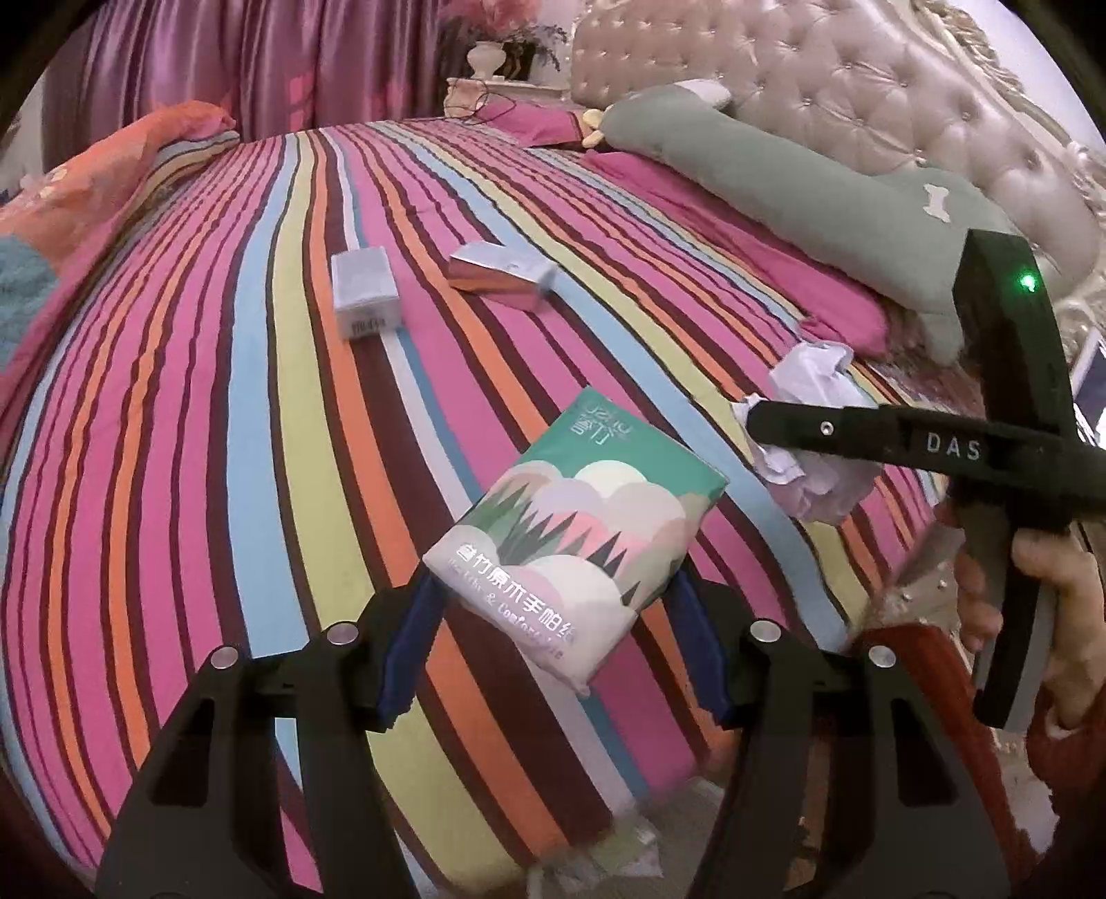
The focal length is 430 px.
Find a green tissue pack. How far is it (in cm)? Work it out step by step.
Location: (574, 533)
Opposite edges: (504, 473), (661, 595)
Size in pixels = sqrt((661 - 504)^2 + (595 - 473)^2) = 199 px
Actual size ≈ 4.7 cm
Distance from the camera = focal length * actual size / size in pixels = 430 * 4.7 / 199 = 10.2 cm
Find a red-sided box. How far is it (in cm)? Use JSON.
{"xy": [502, 274], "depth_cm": 31.2}
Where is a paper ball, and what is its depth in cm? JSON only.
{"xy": [813, 375], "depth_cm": 16.1}
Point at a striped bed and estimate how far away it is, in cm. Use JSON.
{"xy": [208, 415], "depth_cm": 20.9}
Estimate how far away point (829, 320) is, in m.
0.426
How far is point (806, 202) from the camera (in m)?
0.415
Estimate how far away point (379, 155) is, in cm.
63.6
